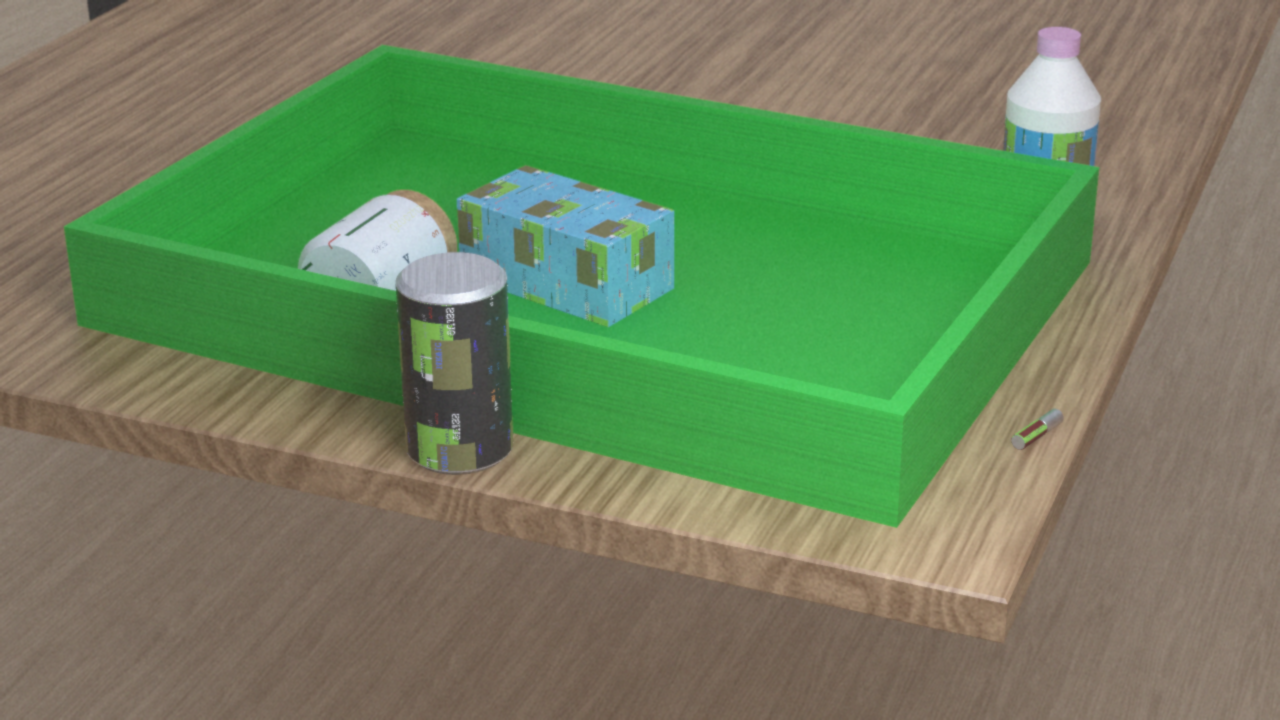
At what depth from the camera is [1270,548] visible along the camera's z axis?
2.407m

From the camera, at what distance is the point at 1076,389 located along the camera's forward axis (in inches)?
55.74

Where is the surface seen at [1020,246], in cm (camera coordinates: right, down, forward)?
(25.0, -7.5, 143.3)

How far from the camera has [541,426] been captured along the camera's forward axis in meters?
1.357

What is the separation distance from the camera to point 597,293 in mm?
1485

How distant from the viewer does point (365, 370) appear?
140.3cm

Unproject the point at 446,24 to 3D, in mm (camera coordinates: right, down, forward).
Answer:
(-182, -316, 2057)

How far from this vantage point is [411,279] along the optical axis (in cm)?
128.6

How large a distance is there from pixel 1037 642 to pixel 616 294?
938 mm

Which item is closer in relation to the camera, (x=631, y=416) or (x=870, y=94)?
(x=631, y=416)

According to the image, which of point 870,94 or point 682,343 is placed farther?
point 870,94

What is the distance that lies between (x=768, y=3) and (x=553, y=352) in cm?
86.7

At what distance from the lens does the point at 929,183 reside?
5.254ft

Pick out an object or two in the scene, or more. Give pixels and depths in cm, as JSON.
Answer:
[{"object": "can", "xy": [455, 362], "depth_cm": 128.5}]

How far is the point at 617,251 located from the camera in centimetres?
147.4

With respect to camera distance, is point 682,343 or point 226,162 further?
point 226,162

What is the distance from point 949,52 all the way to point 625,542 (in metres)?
0.847

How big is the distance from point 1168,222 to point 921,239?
7.62 inches
